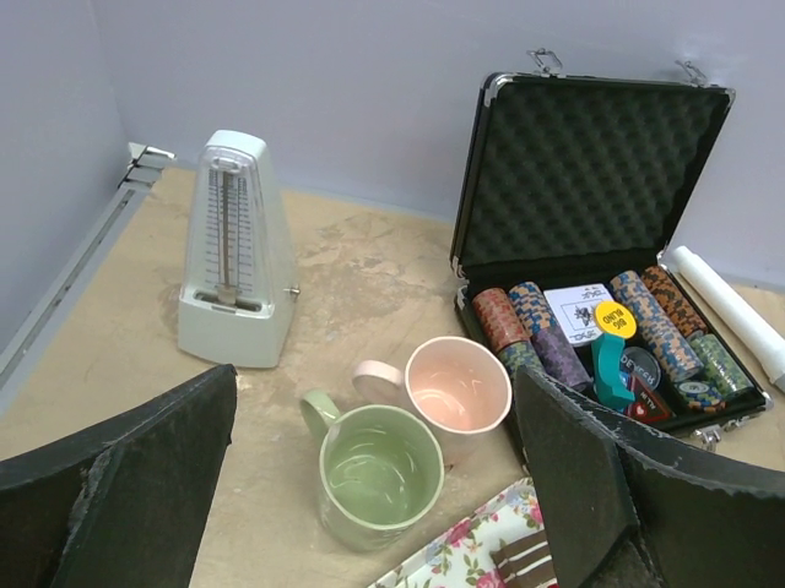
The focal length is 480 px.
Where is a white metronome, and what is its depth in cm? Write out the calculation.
Pixel: (238, 293)
Edges: (187, 242), (293, 256)
Size in the image = sqrt((293 - 187)^2 + (256 - 242)^2) = 107 px
Actual size ≈ 9.5 cm
Distance from the camera = focal length * actual size / size in the image = 480 * 9.5 / 107 = 42.6 cm
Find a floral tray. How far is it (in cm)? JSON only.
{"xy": [456, 560], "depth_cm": 37.8}
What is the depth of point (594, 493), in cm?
8.9
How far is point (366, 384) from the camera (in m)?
0.39
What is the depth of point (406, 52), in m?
0.51
